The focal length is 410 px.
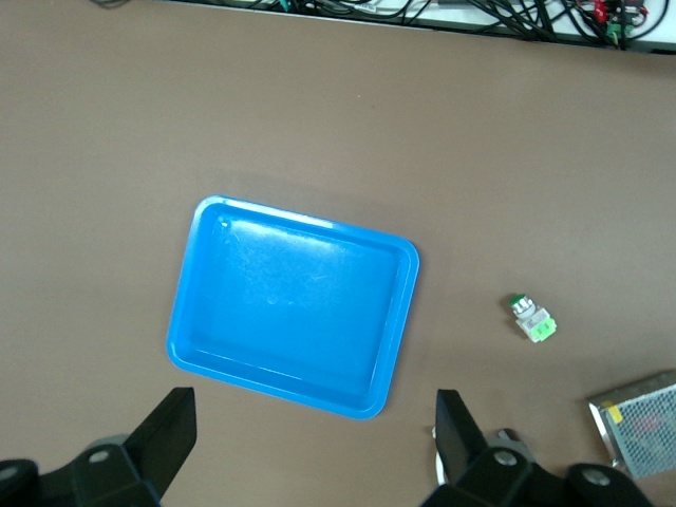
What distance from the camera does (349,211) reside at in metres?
0.601

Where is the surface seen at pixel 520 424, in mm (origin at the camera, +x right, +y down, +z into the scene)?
(255, 237, 580)

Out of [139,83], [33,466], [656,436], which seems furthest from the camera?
[139,83]

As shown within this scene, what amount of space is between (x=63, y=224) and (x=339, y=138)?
46.1 cm

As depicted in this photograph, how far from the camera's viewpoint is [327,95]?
23.70 inches

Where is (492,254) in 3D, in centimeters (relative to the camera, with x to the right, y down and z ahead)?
(21.5, -0.6, 58.0)

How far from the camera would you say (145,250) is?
636 millimetres

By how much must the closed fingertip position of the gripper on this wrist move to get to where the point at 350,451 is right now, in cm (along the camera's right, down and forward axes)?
(2.3, 22.6, 44.2)

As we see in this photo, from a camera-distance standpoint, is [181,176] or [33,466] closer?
[33,466]

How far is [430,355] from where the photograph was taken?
0.592 meters

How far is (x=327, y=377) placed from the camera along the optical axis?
60.7 centimetres

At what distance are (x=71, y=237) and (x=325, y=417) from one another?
1.616ft

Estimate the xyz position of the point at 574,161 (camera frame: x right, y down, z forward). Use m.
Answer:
(0.324, -0.135, 0.566)

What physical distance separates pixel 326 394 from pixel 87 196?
1.595ft

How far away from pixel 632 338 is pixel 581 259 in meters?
0.129

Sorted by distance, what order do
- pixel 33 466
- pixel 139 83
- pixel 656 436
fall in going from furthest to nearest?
pixel 139 83, pixel 656 436, pixel 33 466

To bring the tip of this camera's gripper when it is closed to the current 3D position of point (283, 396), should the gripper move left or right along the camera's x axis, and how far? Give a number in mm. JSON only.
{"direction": "left", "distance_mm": 73}

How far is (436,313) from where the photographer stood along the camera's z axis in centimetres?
59.0

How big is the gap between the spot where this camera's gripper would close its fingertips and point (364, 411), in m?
0.440

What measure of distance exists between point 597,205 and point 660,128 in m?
0.132

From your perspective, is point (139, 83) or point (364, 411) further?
point (139, 83)

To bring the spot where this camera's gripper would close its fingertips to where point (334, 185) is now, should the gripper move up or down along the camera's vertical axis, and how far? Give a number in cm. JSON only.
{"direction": "up", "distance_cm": 16.9}

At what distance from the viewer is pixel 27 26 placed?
0.651m

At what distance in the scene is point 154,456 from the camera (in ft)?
0.390

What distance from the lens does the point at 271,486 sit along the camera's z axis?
2.035 feet

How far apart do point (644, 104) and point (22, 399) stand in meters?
1.040

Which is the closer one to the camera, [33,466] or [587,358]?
[33,466]
